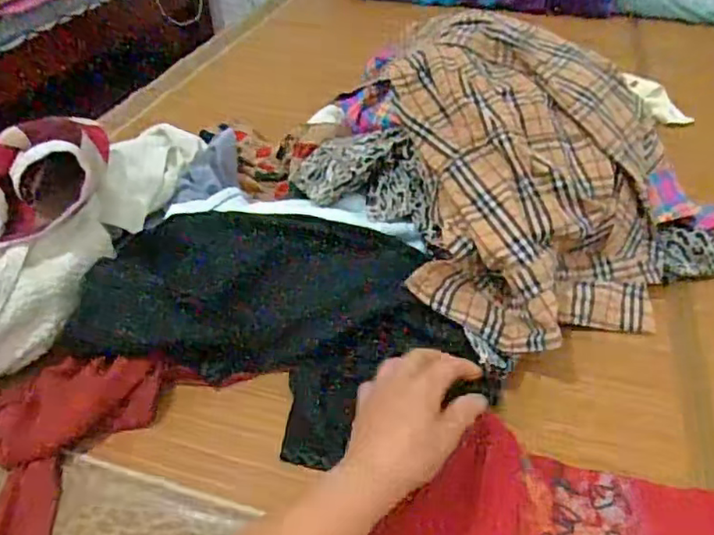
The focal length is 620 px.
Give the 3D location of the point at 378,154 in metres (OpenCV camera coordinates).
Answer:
(0.025, -0.131, 0.714)

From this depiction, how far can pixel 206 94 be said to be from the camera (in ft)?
3.869

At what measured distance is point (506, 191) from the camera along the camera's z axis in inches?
24.08

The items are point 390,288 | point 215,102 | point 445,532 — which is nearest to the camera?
point 445,532

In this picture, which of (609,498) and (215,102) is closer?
(609,498)

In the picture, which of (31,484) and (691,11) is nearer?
(31,484)

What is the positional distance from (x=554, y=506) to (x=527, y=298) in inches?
7.18

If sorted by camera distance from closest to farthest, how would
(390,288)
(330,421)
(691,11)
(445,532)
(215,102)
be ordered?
(445,532) < (330,421) < (390,288) < (215,102) < (691,11)

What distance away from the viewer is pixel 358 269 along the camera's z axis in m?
0.644

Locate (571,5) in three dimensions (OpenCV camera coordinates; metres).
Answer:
(0.531, -0.649, 1.522)

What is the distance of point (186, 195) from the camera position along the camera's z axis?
79.1 centimetres

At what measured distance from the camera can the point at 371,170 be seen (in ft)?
2.339

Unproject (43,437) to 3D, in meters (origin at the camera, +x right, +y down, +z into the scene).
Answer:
(-0.276, 0.149, 0.542)

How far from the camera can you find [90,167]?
0.579 meters

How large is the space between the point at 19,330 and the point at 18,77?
137.7 cm

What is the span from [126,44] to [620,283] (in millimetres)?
1842

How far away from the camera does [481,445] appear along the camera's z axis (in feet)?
1.748

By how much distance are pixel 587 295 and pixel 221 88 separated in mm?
831

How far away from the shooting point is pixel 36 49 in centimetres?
171.0

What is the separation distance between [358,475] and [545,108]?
0.461 meters

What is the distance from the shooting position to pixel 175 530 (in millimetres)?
496

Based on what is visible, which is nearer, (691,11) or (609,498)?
(609,498)

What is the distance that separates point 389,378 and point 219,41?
1.070 m
